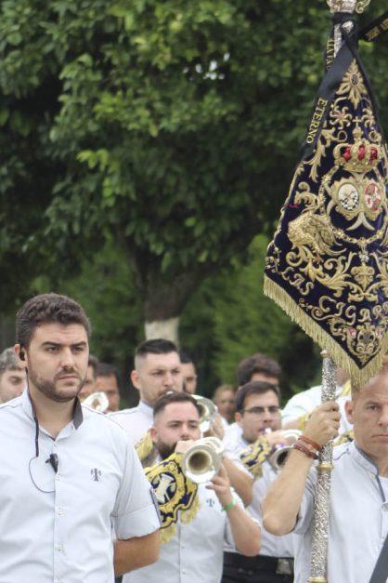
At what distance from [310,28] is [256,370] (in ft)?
43.6

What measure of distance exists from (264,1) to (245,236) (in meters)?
3.72

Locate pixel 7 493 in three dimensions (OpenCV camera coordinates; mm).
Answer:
(-561, 607, 10163)

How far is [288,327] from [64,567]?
4530 cm

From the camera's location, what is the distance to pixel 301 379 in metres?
56.3

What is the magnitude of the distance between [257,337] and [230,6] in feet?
81.7

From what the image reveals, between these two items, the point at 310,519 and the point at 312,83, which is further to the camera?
the point at 312,83

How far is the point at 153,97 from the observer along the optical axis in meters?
33.1

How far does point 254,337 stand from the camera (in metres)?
57.3

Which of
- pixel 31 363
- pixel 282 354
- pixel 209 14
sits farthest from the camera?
pixel 282 354

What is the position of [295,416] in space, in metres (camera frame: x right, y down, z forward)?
(0.58, 0.71, 19.35)

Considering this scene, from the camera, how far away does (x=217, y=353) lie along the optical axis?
199ft

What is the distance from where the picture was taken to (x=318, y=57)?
3344 centimetres

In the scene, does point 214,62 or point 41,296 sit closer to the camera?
point 41,296

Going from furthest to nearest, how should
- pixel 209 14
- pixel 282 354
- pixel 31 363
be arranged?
pixel 282 354, pixel 209 14, pixel 31 363

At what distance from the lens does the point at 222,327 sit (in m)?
59.0

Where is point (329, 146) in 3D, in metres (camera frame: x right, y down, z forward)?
(0.47, -0.51, 11.82)

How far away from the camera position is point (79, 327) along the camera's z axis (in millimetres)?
10387

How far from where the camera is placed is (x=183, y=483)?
1466cm

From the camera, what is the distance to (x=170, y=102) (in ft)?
110

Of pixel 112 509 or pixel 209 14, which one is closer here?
pixel 112 509

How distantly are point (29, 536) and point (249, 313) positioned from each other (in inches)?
1868

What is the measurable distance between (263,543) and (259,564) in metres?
0.14
